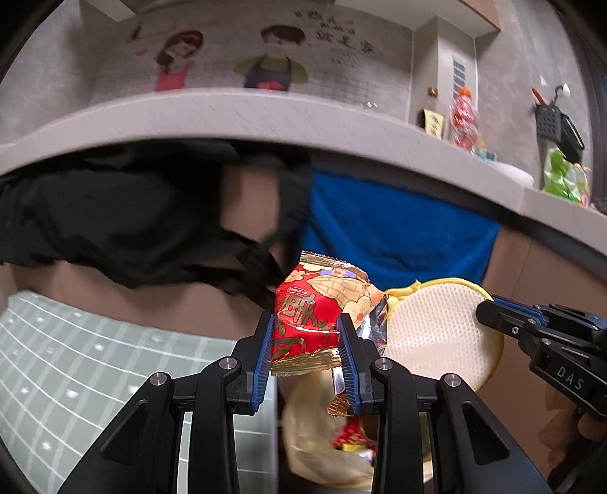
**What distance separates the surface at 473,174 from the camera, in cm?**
25.6

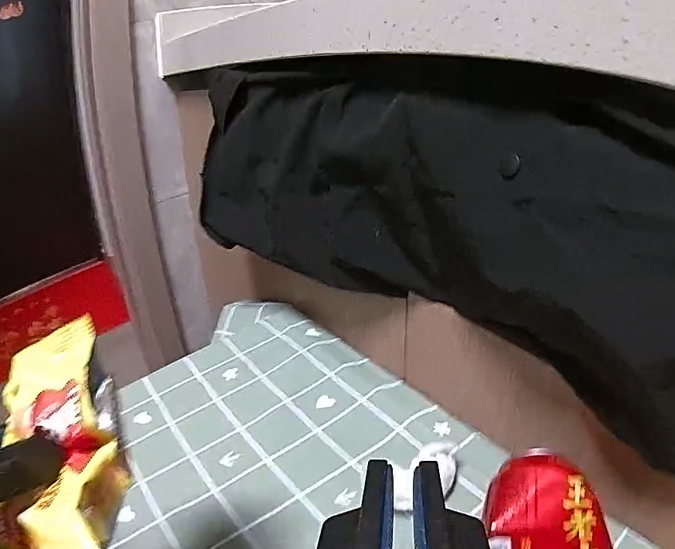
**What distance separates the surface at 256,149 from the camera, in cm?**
45.8

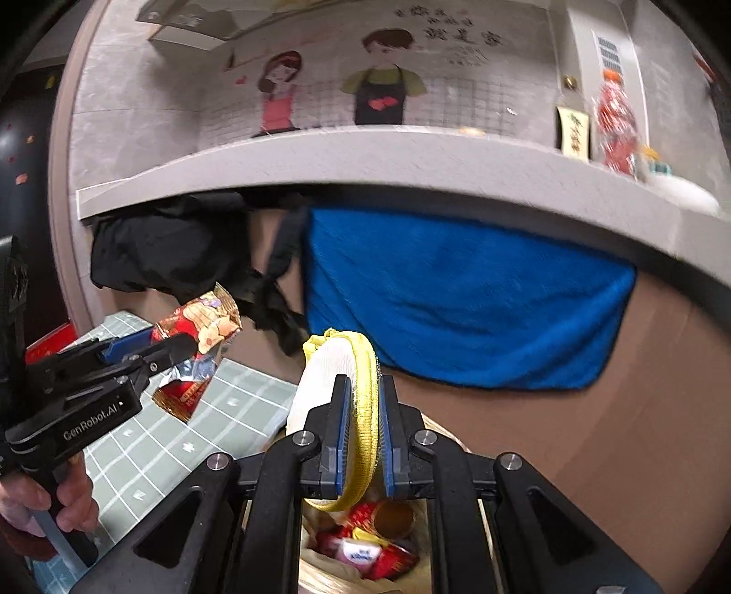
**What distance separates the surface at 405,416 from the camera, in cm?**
9.0

